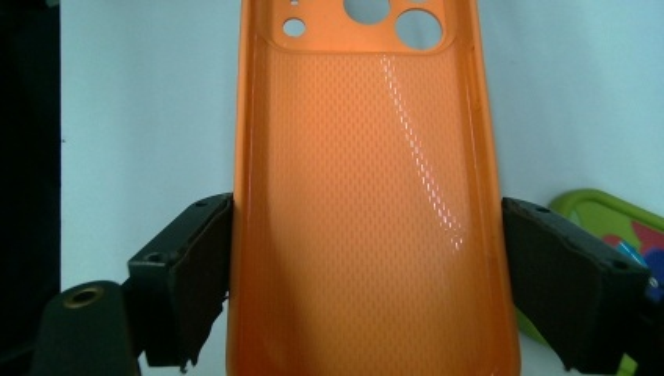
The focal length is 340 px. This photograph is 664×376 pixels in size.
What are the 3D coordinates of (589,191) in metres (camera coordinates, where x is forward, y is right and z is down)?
(0.167, 0.128, 0.002)

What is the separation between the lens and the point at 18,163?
9.60 inches

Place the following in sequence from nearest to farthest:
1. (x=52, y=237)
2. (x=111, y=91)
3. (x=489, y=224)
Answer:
(x=489, y=224) → (x=111, y=91) → (x=52, y=237)

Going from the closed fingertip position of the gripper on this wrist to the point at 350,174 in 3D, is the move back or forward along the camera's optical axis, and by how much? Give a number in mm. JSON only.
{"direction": "back", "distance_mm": 18}

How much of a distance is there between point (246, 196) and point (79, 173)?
0.494 ft

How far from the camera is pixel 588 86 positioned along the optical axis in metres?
0.184

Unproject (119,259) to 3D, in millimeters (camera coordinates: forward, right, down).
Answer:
(172, -108, 36)

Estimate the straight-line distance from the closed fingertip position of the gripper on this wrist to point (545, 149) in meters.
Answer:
0.124

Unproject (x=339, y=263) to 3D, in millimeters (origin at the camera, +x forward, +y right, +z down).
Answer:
(88, 2, 20)

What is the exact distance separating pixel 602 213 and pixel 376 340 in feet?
0.476

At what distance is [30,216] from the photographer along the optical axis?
0.786 ft

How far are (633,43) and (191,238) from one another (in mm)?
249

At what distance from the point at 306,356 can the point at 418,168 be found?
56 mm

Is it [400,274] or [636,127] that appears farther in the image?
[636,127]

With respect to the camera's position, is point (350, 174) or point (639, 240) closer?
point (350, 174)

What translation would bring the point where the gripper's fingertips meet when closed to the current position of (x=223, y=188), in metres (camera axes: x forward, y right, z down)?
(0.066, -0.066, -0.006)

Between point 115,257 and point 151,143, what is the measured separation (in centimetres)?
6.2

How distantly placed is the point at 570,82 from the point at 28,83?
0.368 metres

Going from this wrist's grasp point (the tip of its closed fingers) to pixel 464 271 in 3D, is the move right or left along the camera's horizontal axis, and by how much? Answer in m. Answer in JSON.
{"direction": "right", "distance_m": 0.025}

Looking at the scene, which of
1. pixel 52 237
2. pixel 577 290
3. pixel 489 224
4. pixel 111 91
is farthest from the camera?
pixel 52 237

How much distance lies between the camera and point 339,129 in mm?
97

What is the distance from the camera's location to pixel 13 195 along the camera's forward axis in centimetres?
23.9

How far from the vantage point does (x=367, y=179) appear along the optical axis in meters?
0.094

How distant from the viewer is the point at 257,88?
9.6cm

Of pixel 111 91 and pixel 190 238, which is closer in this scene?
pixel 190 238

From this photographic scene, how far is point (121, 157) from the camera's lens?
0.184 metres

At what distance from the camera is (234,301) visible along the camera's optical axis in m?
0.080
